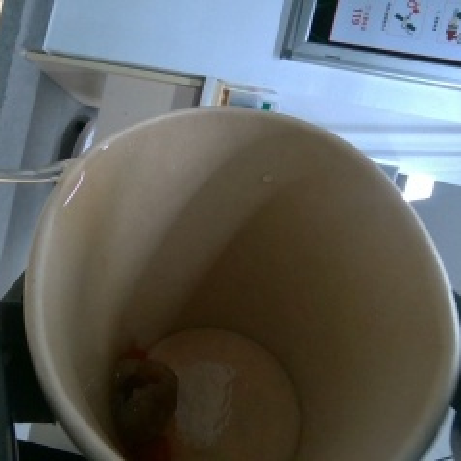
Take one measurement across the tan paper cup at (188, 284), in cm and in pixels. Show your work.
Actual span: about 7.4 cm
Edge pixels: (27, 284), (446, 284)
Apparent span = 446 - 27 = 419 px
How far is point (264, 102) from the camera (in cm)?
152.6
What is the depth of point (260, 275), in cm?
13.6
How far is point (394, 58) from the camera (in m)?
1.328
